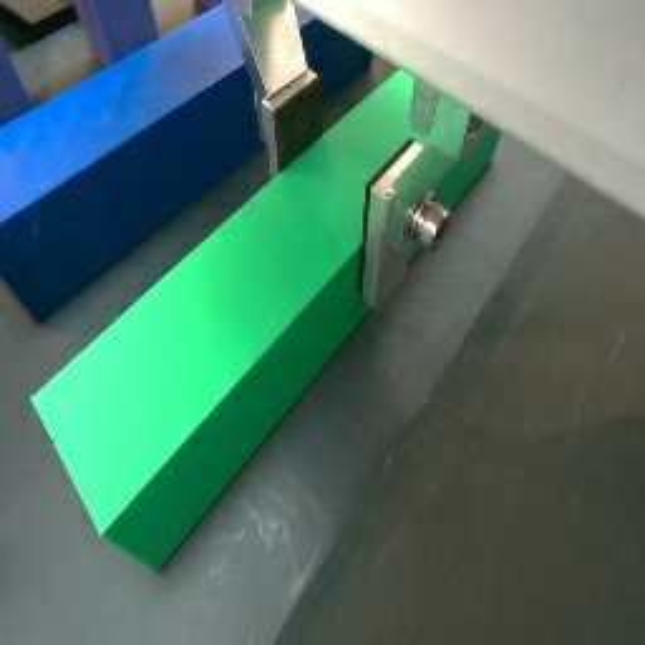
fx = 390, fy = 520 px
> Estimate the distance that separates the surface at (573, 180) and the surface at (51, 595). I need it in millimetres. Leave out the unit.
229
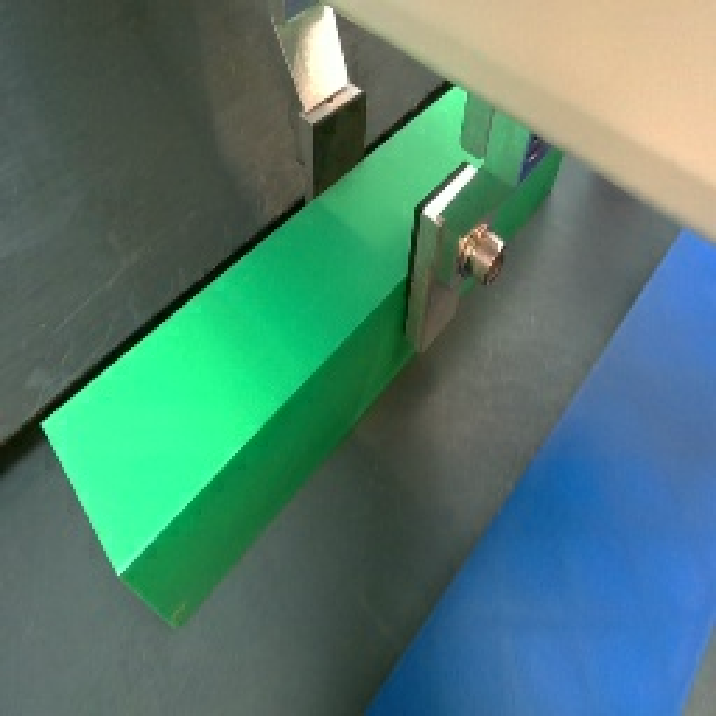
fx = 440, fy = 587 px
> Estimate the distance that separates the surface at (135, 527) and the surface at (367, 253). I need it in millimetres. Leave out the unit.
78
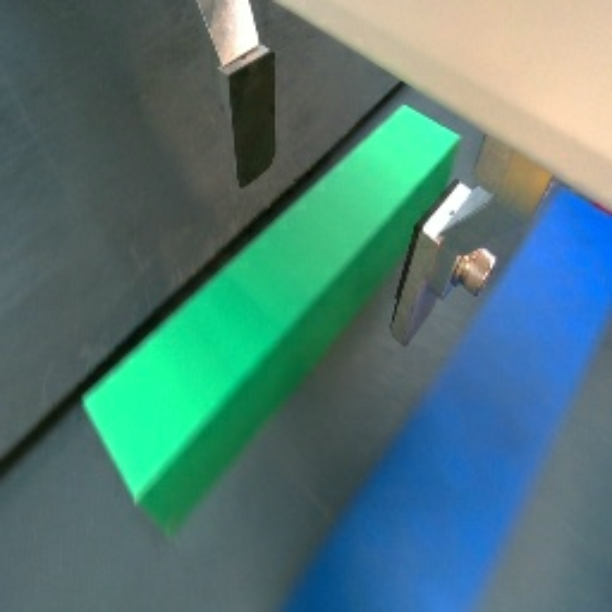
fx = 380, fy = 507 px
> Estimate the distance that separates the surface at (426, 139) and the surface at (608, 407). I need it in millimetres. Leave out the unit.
127
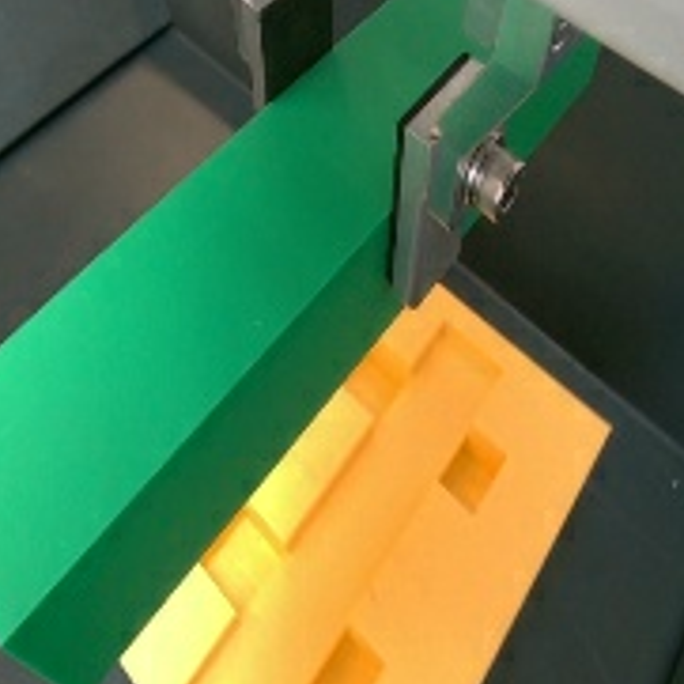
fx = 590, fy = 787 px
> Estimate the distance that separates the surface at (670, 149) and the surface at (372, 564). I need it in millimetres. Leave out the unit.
208
